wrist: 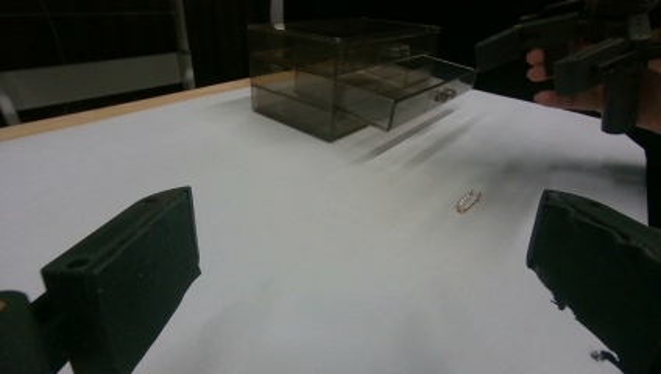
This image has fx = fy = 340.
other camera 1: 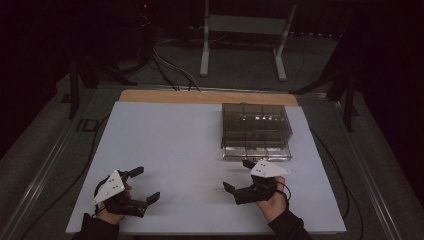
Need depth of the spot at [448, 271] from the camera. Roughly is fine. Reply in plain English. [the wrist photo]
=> About 218 mm.
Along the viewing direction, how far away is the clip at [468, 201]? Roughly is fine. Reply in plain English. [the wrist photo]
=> It's about 289 mm away.
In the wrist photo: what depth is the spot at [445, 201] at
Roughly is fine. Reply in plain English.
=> The spot at [445, 201] sits about 288 mm away.
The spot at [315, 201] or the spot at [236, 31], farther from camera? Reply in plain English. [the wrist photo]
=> The spot at [236, 31] is the farther one.
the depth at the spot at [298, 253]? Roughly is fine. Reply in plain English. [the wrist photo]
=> Somewhere near 225 mm.
